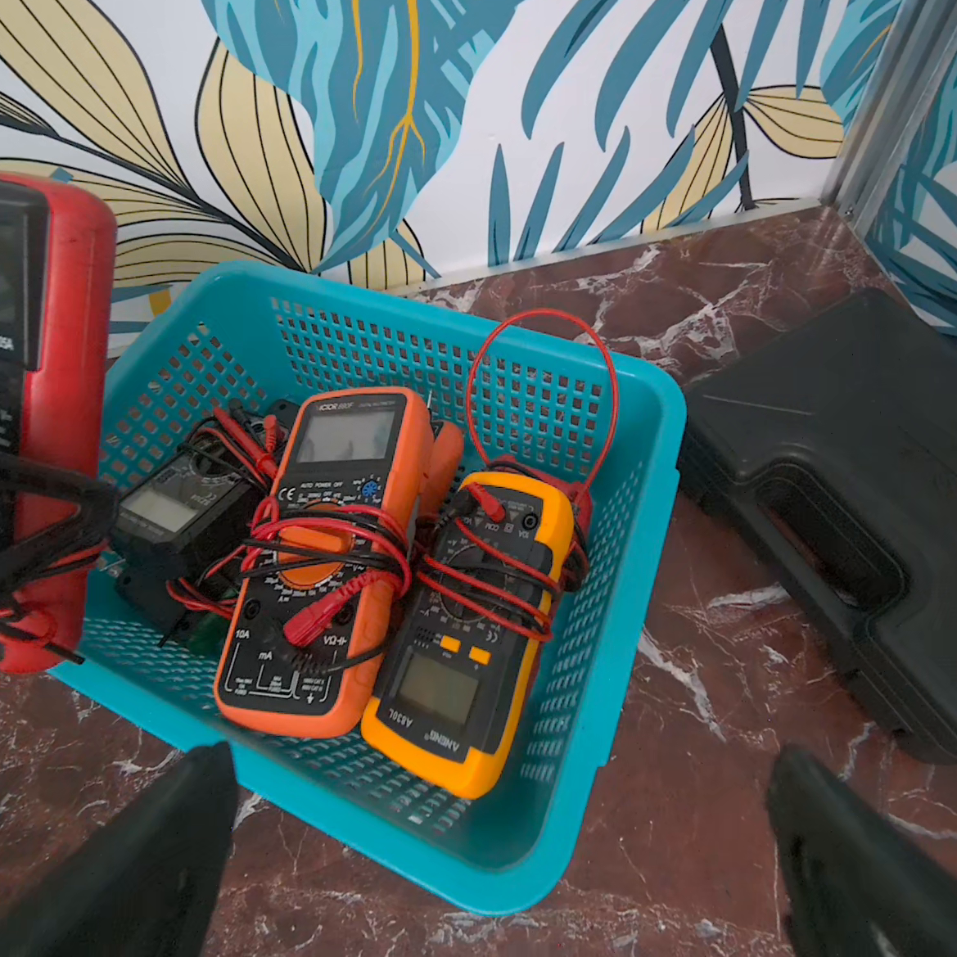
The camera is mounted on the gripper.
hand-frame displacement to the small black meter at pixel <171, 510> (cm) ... 19.3 to the left; 8.5 down; 21.8 forward
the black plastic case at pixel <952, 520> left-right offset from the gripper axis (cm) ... 25.4 to the right
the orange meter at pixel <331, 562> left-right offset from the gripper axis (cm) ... 8.0 to the left
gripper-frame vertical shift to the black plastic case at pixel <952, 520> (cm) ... 7.7 down
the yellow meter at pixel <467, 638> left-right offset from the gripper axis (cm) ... 1.3 to the left
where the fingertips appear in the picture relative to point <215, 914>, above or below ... above
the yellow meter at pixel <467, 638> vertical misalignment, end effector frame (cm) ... 10.2 down
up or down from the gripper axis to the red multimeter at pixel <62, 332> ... up
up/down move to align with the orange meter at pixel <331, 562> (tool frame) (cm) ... 7.4 down
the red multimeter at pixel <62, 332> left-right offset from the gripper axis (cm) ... 16.8 to the left
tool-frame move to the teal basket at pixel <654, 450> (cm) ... 8.6 to the right; 4.1 down; 20.7 forward
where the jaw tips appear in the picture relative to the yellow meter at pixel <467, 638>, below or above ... below
